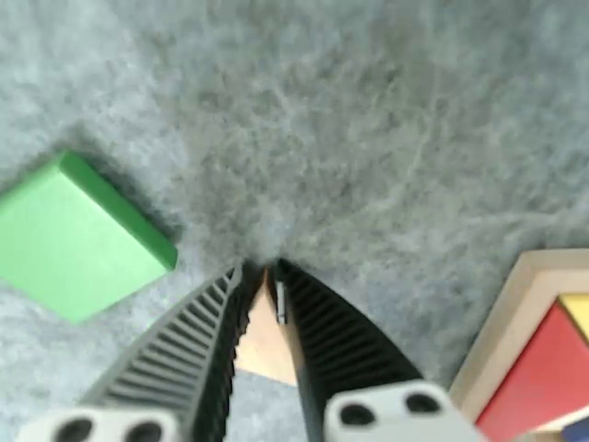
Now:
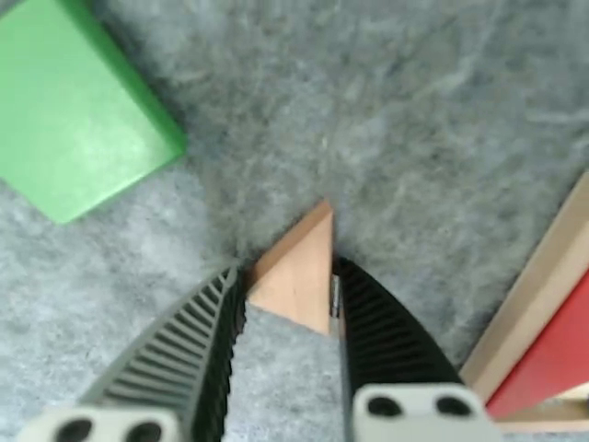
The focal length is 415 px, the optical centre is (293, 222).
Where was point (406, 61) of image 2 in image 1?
[354, 184]
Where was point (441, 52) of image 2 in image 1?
[382, 177]
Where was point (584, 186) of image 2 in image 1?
[520, 268]
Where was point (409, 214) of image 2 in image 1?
[372, 292]
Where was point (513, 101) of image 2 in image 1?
[450, 207]
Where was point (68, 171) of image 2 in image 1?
[79, 287]
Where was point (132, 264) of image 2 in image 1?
hidden
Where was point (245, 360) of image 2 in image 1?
[241, 410]
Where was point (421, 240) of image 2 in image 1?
[385, 311]
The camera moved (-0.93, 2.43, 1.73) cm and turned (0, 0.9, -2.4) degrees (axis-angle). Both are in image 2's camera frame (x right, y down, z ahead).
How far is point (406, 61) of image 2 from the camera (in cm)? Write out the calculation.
Same point in image 1: (354, 184)
Lens distortion: small
Corrected for the turn = (354, 184) rotated by (0, -0.9, 2.4) degrees = (349, 187)
Parallax in y = 187 - 61 = 126 px
Pixels from centre = 187 - 222 = -35 px
Depth = (focal length · move down - pixels from centre · move ahead) / parallax = (415 · 2.43 - (-35) · 1.73) / 126 = (1008.45 - (-60.55)) / 126 = 1069 / 126 = 8.5 cm
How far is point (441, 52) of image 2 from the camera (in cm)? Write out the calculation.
Same point in image 1: (382, 177)
Lens distortion: small
Corrected for the turn = (382, 177) rotated by (0, -0.9, 2.4) degrees = (377, 181)
Parallax in y = 181 - 52 = 129 px
Pixels from centre = 181 - 222 = -41 px
Depth = (focal length · move down - pixels from centre · move ahead) / parallax = (415 · 2.43 - (-41) · 1.73) / 129 = (1008.45 - (-70.93)) / 129 = 1079.38 / 129 = 8.4 cm
